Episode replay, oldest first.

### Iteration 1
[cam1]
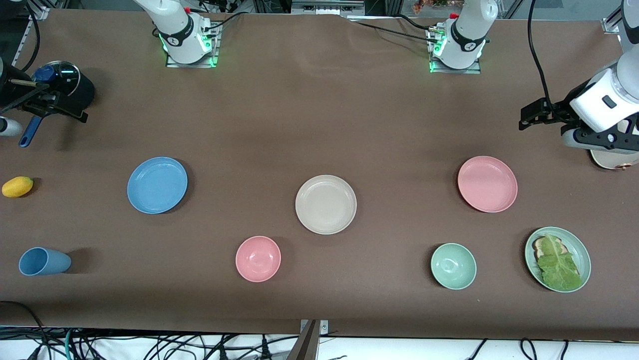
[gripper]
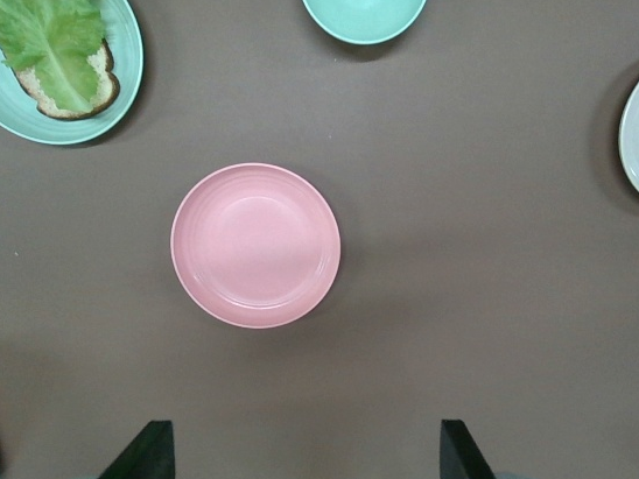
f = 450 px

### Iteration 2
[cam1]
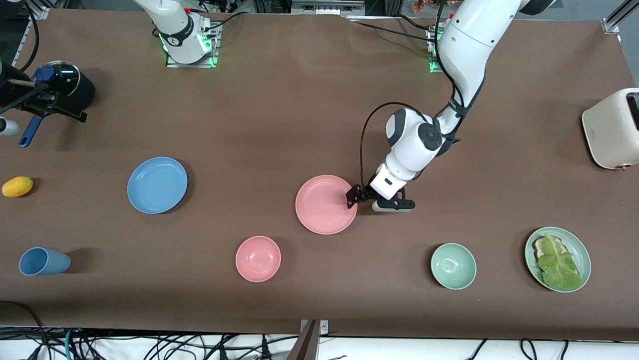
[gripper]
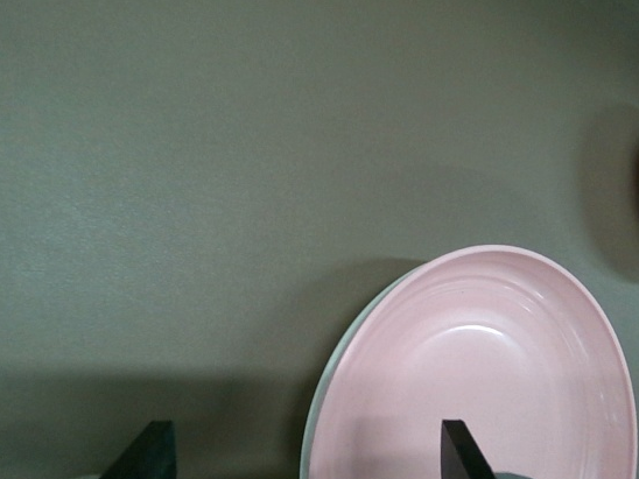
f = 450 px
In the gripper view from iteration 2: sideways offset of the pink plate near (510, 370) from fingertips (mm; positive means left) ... -105
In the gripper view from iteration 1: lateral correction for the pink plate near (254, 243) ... left
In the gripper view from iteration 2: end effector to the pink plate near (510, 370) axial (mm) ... 83
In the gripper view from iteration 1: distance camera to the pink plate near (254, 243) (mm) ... 552
